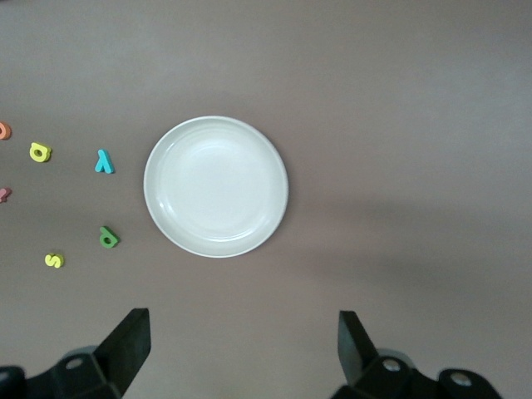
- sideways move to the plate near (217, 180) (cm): left 5.9
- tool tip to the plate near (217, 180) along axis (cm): 30.5
